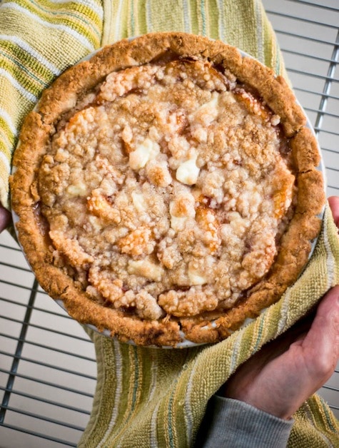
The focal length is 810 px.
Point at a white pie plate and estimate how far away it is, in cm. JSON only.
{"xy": [249, 320], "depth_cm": 61.6}
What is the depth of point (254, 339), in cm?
60.0
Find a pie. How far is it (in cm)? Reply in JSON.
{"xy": [167, 189], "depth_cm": 63.6}
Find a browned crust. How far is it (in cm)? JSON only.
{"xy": [68, 99], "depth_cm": 65.1}
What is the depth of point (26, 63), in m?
0.657
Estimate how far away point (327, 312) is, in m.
0.594
